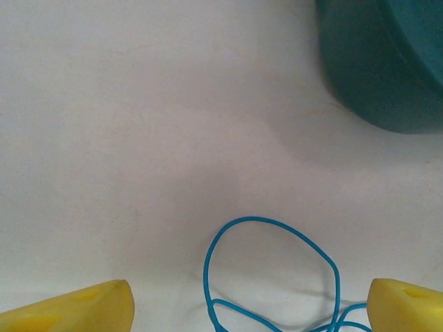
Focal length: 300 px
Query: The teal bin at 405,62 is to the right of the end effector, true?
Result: Yes.
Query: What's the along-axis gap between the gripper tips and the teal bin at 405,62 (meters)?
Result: Roughly 0.01 meters ahead of the tips.
